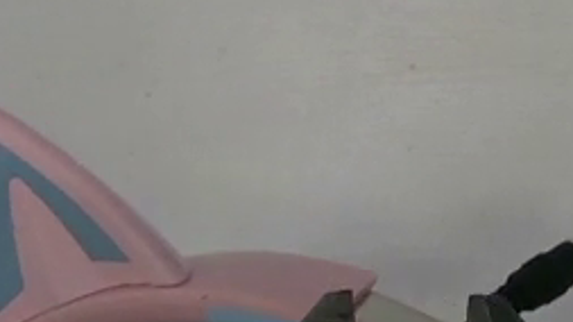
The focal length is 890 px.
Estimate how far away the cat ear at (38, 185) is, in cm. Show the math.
Physical span ≈ 3.5 cm
Opposite edges: (16, 120), (77, 300)
Span in pixels = √((77 - 16)² + (300 - 120)²) = 190 px
Distance from the camera = focal length × physical span / span in pixels = 890 × 3.5 / 190 = 16.4 cm
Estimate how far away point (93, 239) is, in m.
0.162
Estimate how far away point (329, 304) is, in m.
0.137
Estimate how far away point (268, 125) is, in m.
0.360
